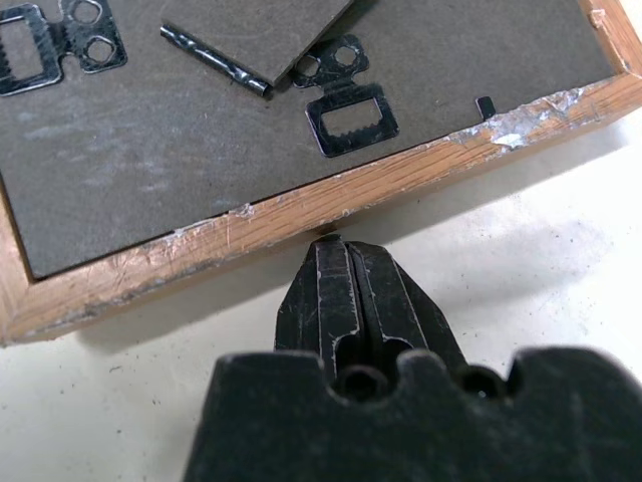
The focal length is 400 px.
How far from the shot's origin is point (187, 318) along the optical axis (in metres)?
0.105

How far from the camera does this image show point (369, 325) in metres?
0.069

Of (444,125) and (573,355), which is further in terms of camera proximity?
(444,125)

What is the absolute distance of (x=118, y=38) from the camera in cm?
9.9

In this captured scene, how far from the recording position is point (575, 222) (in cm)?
12.6

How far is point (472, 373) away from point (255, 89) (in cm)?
8.1

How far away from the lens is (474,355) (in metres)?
0.115

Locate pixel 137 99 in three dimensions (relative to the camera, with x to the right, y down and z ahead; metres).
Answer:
(-0.044, -0.035, 0.097)

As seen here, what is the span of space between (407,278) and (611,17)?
0.108m

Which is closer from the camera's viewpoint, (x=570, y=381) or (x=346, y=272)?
(x=570, y=381)

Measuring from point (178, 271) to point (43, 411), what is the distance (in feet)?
0.174

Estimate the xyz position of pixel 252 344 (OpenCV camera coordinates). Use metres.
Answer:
(-0.017, 0.028, 0.105)

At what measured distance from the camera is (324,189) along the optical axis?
0.100m

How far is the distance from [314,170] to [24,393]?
0.093 m

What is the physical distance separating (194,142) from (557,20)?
113 millimetres

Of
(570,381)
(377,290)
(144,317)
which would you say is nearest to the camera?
(570,381)

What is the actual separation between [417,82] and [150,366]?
0.106 metres

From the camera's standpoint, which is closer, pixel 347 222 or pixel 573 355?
pixel 573 355

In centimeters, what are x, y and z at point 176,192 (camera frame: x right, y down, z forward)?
(-3.3, -1.2, 9.4)

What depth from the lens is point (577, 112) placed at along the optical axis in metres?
0.116

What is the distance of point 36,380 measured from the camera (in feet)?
0.328

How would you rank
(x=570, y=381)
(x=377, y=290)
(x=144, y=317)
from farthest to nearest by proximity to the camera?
(x=144, y=317)
(x=377, y=290)
(x=570, y=381)

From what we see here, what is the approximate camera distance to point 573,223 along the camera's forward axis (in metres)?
0.126
